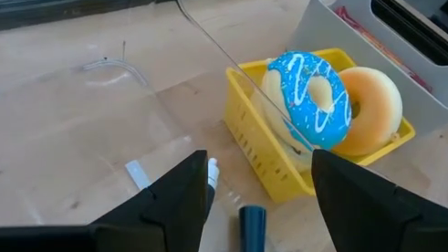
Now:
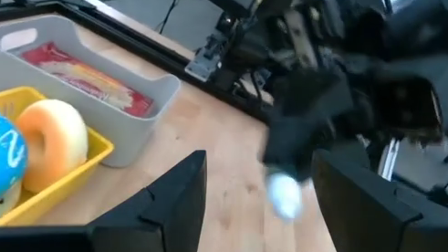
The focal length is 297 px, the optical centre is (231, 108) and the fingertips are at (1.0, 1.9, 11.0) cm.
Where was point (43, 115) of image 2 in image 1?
[366, 81]
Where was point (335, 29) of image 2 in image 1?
out of view
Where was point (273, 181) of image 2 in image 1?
out of view
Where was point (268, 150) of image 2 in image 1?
out of view
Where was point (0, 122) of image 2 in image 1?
[338, 81]
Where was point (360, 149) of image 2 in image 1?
out of view
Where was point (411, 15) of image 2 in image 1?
out of view
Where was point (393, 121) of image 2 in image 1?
out of view
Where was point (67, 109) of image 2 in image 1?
[390, 81]
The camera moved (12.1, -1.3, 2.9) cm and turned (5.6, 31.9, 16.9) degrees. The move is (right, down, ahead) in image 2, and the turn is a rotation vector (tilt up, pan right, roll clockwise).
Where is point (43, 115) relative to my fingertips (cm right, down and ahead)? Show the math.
Match in image 1: (366, 81)
Lens distortion: small
With the camera's turn undone = (366, 81) rotated by (-5.6, -31.9, -16.9) degrees = (186, 100)
Shift in x = 186 - 43 = 143 px
Pixels from centre = 186 - 231 = -45 px
Depth = (focal length · move right - pixels from centre · move ahead) / shift = (297 · 12.1 - (-45) · 2.9) / 143 = (3593.7 - (-130.5)) / 143 = 3724.2 / 143 = 26.0 cm
Right of the camera ≈ -16.7 cm
Down from the camera ≈ 0.6 cm
Offset = (right, down, depth) - fingertips = (-16.7, 0.6, 26.0) - (1.0, 1.9, 11.0) = (-17.7, -1.3, 15.0) cm
Is that point where the fingertips would close? no
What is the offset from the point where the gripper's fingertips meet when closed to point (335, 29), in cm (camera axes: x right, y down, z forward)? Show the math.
Match in image 1: out of view, so can't triangulate
Estimated depth ≈ 20.0 cm
Right of the camera = (x - centre x) · depth / focal length = (335 - 231) · 20.0 / 297 = 7.0 cm
Down from the camera = (y - centre y) · depth / focal length = (29 - 108) · 20.0 / 297 = -5.3 cm
Offset = (right, down, depth) - fingertips = (7.0, -5.3, 20.0) - (1.0, 1.9, 11.0) = (6.0, -7.2, 9.0) cm
Is that point where the fingertips would close? no
